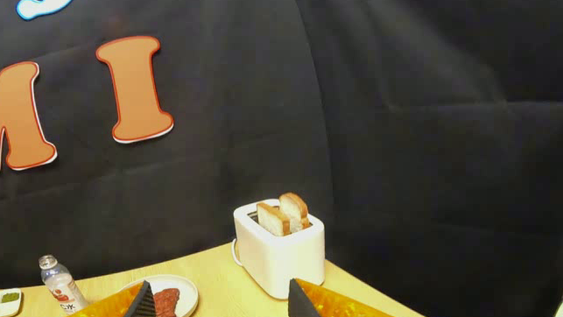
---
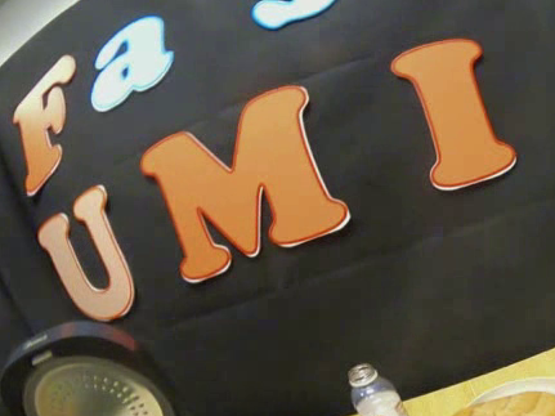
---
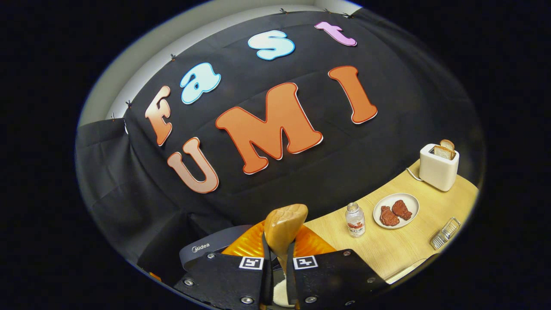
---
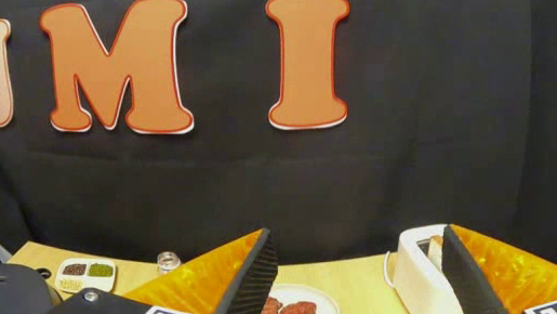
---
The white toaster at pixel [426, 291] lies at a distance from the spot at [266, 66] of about 530 mm.
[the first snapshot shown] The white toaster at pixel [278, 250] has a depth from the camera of 430 mm.
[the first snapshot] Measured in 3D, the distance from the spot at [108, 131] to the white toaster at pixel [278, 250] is 500 mm.
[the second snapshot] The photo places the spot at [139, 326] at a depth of 861 mm.
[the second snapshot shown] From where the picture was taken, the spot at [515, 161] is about 620 mm away.
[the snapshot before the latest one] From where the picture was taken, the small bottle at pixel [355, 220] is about 319 mm away.
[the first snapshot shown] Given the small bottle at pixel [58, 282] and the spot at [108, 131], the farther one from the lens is the spot at [108, 131].
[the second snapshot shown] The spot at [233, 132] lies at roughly 740 mm from the camera.
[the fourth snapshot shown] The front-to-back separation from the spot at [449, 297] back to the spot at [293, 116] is 264 mm.
